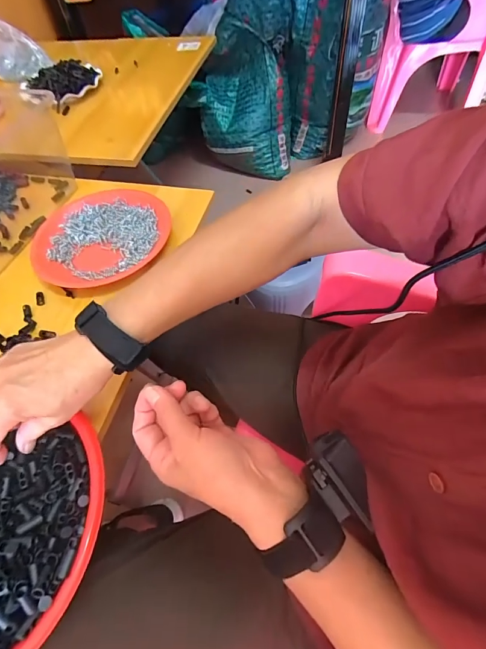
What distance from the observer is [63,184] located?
59.3cm

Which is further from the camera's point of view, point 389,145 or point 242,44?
point 242,44

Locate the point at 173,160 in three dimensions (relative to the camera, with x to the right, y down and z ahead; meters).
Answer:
(-0.281, -0.663, 1.386)

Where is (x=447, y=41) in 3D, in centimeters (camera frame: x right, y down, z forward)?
(71.5, -99.6, 122.7)

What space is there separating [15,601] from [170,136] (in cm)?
140.0

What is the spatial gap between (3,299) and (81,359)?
0.875 feet

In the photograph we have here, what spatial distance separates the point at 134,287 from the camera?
0.279 metres

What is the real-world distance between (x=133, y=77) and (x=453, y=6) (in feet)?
3.474

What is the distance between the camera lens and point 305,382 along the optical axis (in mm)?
464

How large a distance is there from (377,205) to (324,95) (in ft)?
4.252

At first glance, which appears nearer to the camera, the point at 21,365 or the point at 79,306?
the point at 21,365

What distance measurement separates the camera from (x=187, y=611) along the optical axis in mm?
333

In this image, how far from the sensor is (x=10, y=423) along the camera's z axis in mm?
267

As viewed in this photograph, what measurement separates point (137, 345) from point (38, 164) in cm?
55.2

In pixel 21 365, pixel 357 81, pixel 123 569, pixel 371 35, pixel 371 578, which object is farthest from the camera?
pixel 357 81

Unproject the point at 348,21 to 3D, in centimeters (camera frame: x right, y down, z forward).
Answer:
(32.6, -94.7, 107.5)

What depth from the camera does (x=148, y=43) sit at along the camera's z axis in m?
0.972

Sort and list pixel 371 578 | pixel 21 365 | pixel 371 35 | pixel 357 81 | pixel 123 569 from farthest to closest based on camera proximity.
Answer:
pixel 357 81
pixel 371 35
pixel 123 569
pixel 21 365
pixel 371 578

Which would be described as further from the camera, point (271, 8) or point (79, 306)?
point (271, 8)

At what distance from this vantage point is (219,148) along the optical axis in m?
1.321

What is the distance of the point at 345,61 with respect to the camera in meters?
1.135

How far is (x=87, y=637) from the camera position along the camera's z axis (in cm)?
30.7

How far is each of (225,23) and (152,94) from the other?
35.4 centimetres
